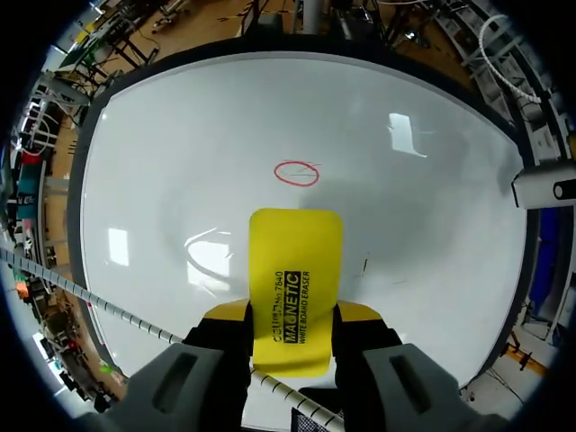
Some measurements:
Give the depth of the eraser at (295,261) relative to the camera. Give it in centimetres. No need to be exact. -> Maybe 9 centimetres.
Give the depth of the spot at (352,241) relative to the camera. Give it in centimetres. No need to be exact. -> Maybe 17 centimetres.
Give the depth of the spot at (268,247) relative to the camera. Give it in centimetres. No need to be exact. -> Maybe 9 centimetres.
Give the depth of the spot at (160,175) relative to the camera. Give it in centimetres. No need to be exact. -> Maybe 17 centimetres.
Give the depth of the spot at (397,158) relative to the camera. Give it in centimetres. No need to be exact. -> Maybe 16 centimetres.
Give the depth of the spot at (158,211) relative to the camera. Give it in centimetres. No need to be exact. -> Maybe 17 centimetres.
